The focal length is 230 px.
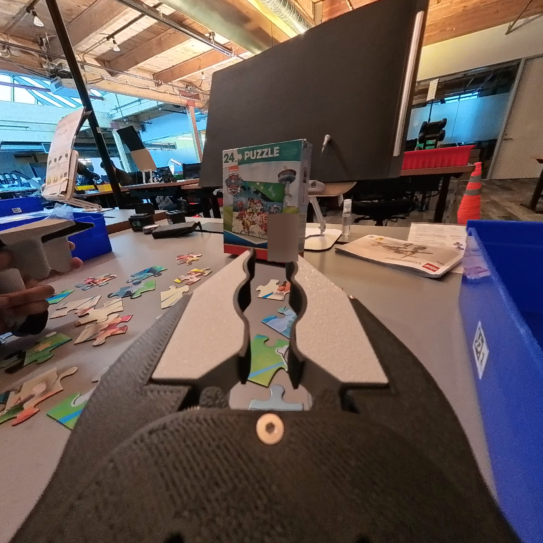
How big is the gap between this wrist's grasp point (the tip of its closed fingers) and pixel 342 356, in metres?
0.094

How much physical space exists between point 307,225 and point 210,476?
69.5 centimetres

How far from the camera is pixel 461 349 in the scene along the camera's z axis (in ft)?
0.740

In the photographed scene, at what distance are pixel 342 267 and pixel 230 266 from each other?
1.101 feet

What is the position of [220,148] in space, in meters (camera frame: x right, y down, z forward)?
(-0.125, -0.299, 0.556)

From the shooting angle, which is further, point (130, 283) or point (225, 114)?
point (225, 114)

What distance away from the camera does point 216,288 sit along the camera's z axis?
9.8 cm

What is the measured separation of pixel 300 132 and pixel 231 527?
1.717 feet

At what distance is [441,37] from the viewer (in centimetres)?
441.9

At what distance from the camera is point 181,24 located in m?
3.820

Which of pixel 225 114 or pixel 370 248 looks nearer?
pixel 370 248

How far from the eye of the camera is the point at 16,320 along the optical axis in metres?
0.279

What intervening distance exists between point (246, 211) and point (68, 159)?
46.40 inches

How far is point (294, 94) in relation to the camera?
454 mm

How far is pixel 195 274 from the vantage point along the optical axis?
0.447 m

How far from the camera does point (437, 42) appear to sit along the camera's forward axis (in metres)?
4.666

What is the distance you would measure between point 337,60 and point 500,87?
24.379ft

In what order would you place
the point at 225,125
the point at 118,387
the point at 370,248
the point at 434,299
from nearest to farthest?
the point at 118,387
the point at 434,299
the point at 370,248
the point at 225,125

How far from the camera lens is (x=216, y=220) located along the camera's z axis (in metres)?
0.885

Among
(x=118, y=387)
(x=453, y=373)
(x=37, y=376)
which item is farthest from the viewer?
(x=37, y=376)

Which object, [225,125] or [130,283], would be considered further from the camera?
[225,125]

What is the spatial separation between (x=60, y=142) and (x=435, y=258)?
1.673 m

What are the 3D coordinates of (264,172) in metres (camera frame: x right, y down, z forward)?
(-0.012, -0.182, 0.419)

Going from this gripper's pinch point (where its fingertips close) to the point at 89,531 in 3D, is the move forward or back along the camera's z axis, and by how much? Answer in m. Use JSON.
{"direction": "back", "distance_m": 0.115}

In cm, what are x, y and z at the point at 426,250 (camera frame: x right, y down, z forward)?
(28.8, -3.8, 42.3)

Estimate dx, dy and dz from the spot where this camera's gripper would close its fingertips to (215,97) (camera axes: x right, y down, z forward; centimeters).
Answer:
(-14.1, -42.1, 41.7)

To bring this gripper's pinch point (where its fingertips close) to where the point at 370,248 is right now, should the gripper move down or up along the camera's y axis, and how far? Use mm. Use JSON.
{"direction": "up", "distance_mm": 34}
